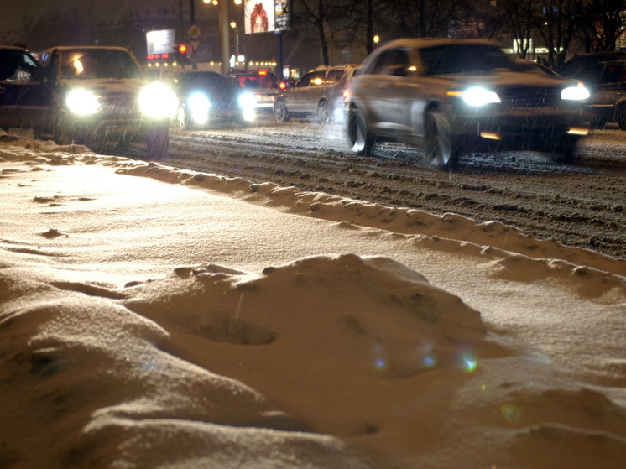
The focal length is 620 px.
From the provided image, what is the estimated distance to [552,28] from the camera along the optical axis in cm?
3634

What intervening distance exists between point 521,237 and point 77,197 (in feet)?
14.1

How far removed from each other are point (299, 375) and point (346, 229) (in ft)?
8.18

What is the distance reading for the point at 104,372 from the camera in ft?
7.45

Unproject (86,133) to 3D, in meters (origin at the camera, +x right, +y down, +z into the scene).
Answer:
(-3.88, -1.73, 10.58)

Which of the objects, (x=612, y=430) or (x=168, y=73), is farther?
(x=168, y=73)

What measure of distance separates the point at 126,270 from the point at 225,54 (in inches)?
1269

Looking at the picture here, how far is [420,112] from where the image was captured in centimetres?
866

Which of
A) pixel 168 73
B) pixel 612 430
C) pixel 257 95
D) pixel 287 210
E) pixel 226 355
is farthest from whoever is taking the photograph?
pixel 257 95

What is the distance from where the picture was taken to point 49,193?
21.2 feet

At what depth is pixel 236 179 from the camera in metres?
6.92

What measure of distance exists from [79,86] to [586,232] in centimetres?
850

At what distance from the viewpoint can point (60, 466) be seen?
1839 millimetres

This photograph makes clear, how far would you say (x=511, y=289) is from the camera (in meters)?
3.46

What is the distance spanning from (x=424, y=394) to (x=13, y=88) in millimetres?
10922

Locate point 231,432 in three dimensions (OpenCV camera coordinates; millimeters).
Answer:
(-260, 629, 1960)

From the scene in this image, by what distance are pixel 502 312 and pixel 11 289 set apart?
8.23ft

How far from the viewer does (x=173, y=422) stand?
1.98 m

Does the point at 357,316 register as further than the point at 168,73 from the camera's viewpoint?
No

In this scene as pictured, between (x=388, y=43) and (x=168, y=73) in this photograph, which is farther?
(x=168, y=73)

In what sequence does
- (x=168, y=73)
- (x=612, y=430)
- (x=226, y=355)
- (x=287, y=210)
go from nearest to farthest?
(x=612, y=430) < (x=226, y=355) < (x=287, y=210) < (x=168, y=73)

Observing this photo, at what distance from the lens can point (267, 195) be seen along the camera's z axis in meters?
6.20

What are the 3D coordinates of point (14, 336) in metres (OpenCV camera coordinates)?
(-1.25, 0.43, 2.59)
